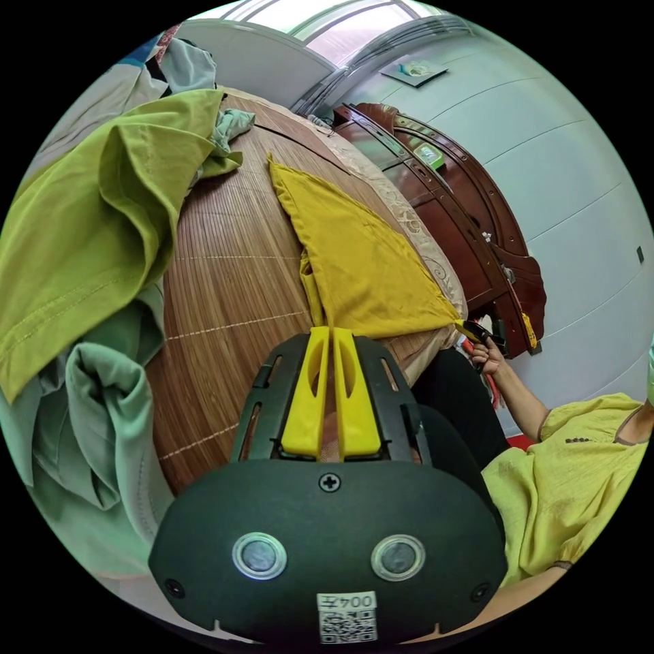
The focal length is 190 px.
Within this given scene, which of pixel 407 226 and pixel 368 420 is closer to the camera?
pixel 368 420

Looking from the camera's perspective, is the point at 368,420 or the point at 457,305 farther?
the point at 457,305

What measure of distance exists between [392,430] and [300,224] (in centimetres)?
28.3

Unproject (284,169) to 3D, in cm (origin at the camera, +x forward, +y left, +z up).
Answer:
(30.7, 9.7, 33.6)

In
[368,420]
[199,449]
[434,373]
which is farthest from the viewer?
[434,373]

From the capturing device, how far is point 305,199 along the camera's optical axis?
0.311 meters

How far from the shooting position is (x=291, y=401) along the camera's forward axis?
77 mm

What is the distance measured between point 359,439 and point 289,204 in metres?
0.333

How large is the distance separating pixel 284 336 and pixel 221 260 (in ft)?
0.343

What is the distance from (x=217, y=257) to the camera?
0.561 ft

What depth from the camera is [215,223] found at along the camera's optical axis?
183 mm

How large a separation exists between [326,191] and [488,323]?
109.5cm

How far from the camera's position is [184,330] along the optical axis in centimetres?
12.5

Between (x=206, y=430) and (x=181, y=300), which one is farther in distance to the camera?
(x=181, y=300)

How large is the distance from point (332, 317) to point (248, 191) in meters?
0.251

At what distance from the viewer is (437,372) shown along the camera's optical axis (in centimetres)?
51.8

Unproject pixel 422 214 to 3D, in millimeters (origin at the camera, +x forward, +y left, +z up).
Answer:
(994, -578, 742)

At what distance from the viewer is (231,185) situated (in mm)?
225

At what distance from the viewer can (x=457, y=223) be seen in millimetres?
909

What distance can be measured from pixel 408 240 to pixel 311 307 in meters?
0.886

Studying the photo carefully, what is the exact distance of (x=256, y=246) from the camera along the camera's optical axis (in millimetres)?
211

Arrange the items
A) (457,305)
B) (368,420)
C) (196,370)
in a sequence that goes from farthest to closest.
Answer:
(457,305), (196,370), (368,420)

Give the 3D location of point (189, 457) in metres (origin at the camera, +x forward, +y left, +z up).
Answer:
(0.089, 0.094, -0.083)
